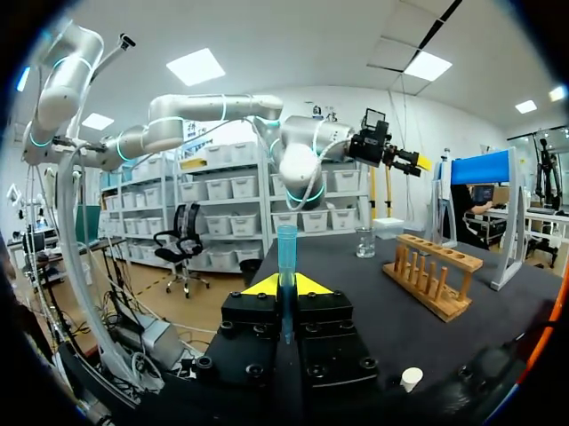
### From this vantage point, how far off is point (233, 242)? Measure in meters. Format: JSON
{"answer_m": 2.38}

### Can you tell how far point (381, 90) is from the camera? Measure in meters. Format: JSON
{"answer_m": 2.34}

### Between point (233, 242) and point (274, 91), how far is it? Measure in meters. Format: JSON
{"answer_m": 2.28}

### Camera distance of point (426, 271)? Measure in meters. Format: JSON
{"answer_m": 0.33}

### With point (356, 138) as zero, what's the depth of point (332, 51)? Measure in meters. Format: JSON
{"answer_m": 1.22}

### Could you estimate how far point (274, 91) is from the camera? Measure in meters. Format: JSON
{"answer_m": 2.45}

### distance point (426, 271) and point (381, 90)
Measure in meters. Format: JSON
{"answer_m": 3.12}

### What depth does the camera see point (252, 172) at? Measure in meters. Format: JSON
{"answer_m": 2.36}

